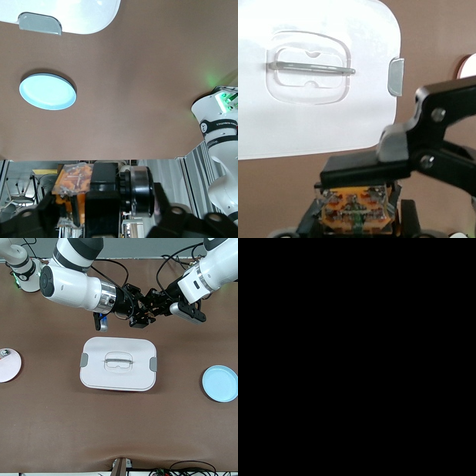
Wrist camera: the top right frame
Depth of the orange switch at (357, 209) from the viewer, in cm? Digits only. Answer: 12.0
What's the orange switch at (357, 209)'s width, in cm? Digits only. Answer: 1.9
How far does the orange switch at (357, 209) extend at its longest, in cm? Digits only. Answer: 3.0
